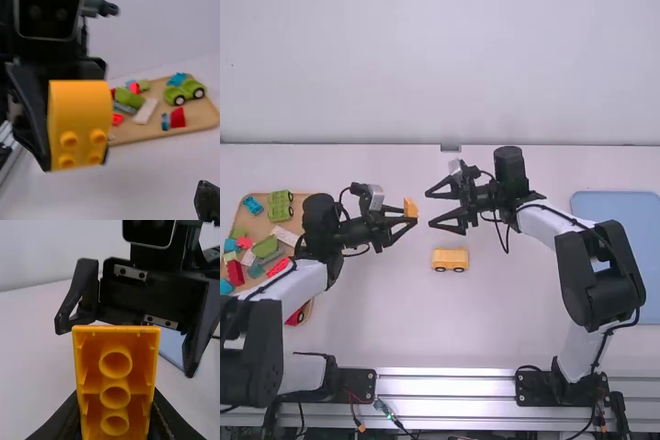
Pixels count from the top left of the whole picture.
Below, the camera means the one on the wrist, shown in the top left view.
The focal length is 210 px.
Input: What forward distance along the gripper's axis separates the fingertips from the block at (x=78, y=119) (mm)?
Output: 24 millimetres
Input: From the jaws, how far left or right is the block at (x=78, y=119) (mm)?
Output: left by 9 millimetres
